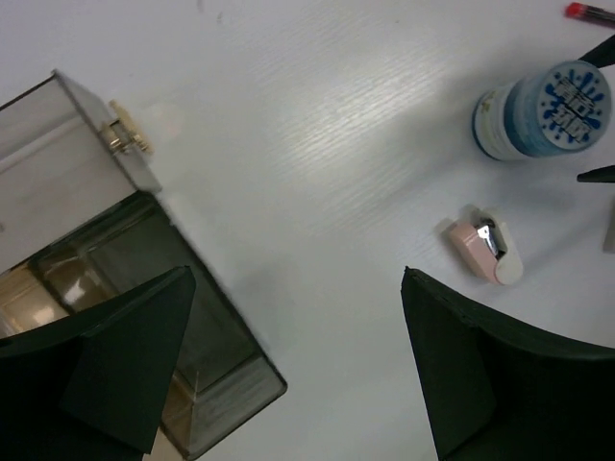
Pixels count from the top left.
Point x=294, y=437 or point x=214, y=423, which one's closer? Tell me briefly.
Should be point x=214, y=423.
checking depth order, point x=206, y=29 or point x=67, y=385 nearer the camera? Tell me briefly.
Should be point x=67, y=385.
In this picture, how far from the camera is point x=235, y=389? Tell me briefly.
It's about 27.9 cm away.
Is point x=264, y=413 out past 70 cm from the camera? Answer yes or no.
no
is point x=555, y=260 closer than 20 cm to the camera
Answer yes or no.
no
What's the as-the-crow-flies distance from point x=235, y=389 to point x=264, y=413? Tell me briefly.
5.4 cm or so.
